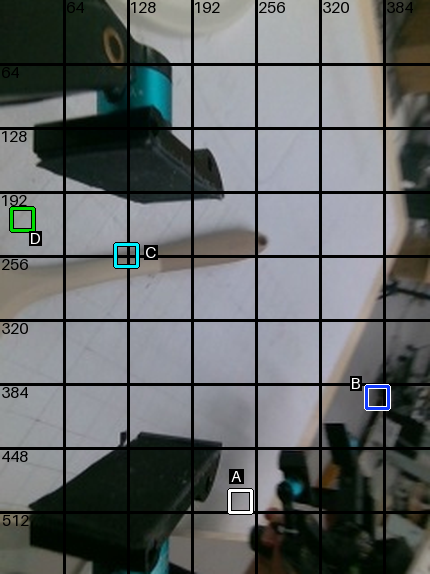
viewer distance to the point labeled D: 0.190 m.
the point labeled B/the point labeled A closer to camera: The point labeled A.
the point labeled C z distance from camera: 0.240 m.
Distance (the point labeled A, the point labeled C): 0.345 m.
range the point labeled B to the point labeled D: 3.438 m.
